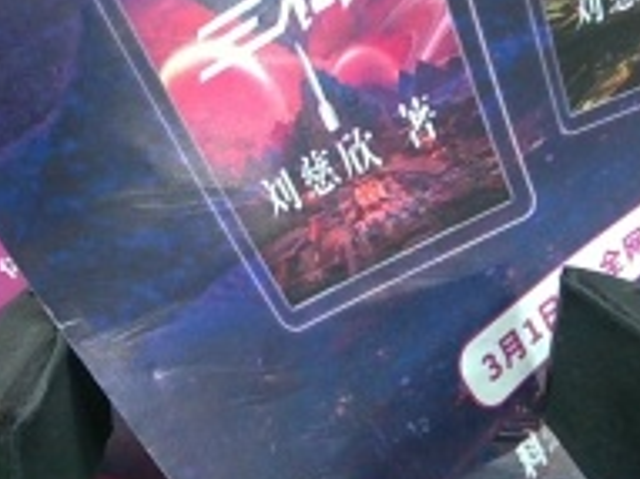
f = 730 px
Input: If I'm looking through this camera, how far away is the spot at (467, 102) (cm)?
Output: It's about 9.3 cm away.
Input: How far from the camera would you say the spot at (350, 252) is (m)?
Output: Estimated at 0.087 m.
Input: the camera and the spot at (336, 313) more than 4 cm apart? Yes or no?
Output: Yes
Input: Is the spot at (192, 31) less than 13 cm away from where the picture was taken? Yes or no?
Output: Yes
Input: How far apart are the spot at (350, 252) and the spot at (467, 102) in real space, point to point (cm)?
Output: Straight line: 2.4 cm.
